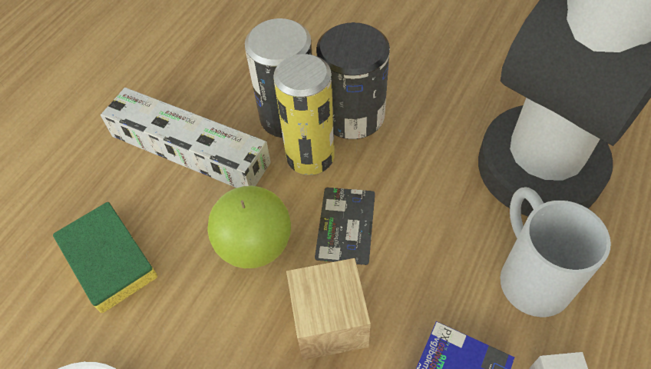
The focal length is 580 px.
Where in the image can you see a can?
(356, 77)

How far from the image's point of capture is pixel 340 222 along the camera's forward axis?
1.953 ft

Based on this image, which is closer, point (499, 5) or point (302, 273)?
point (302, 273)

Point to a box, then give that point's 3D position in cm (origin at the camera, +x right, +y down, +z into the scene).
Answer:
(187, 138), at (-14.5, -4.8, 61.3)

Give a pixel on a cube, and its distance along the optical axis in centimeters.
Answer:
[328,309], 48.2 centimeters

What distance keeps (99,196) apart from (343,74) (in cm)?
29.3

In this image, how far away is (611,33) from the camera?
432mm

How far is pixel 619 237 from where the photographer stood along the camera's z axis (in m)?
0.575

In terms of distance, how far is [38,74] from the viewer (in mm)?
729

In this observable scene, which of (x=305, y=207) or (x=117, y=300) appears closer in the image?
(x=117, y=300)

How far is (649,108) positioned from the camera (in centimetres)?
66.4

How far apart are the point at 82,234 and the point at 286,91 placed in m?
0.249

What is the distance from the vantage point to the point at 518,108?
62.5 cm

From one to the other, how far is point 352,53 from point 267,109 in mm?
111

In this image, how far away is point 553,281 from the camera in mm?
473

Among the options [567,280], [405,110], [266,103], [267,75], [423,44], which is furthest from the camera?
[423,44]

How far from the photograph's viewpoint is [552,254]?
557mm

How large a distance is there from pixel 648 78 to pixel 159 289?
18.04 inches

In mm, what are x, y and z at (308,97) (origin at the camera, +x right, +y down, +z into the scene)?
(-15, -78, 521)

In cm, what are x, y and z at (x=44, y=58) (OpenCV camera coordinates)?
(-36.0, -16.2, 74.4)
